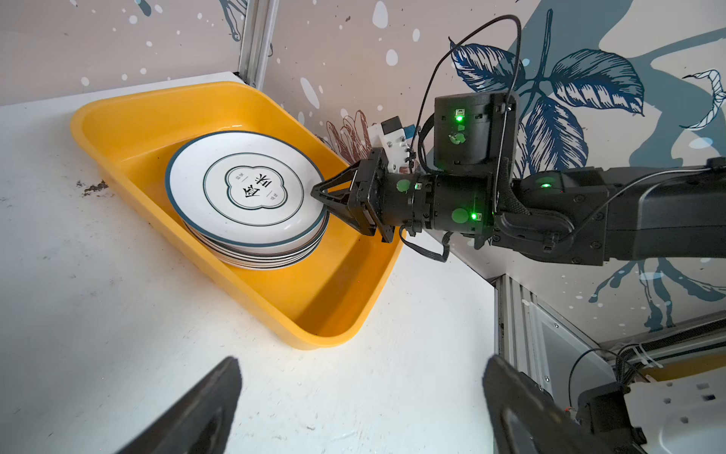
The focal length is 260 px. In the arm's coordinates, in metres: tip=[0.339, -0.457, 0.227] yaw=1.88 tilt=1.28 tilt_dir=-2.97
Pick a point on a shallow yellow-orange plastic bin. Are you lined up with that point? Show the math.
Shallow yellow-orange plastic bin: at (314, 300)
Spot straight below the gripper: (255, 443)
Error right in the picture ≈ 0.035 m
Error up in the picture ≈ 0.136 m
Picture right, in the arm's axes = (cos(yaw), sin(yaw)) = (cos(1.88), sin(1.88)) = (-0.304, 0.953)
Picture up, in the arm's axes = (-sin(yaw), cos(yaw)) = (-0.953, -0.304)
Move = error right × picture right + error up × picture up = 0.035 × (-0.304, 0.953) + 0.136 × (-0.953, -0.304) = (-0.140, -0.008) m
New position = tip + move = (0.339, -0.457) + (-0.140, -0.008) = (0.199, -0.465) m
Length of the move = √((-0.140)² + (-0.008)²) = 0.140 m
Lined up (within 0.02 m)? 0.140 ≥ 0.02, so no
